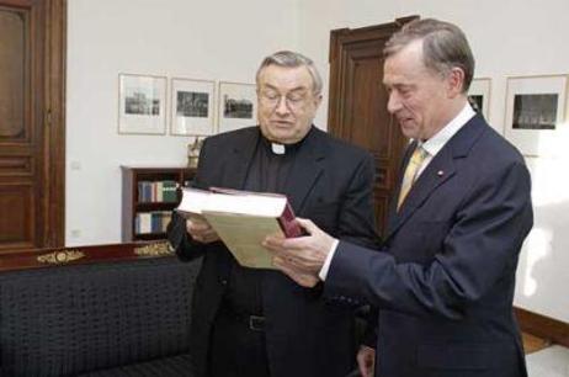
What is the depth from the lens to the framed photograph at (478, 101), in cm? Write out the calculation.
Edge pixels: (488, 77), (485, 118)
True size across the view ~ 35.9 cm
Size in pixels = sqrt((488 - 485)**2 + (118 - 77)**2) = 41 px
Focal length ~ 570 px
Distance = focal length * true size / size in pixels = 570 * 35.9 / 41 = 499.1 cm
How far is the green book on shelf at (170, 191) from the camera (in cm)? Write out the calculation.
Edge pixels: (170, 180), (170, 202)
True size across the view ~ 22.9 cm
Size in pixels = 202 - 180 = 22 px
Distance = focal length * true size / size in pixels = 570 * 22.9 / 22 = 593.3 cm
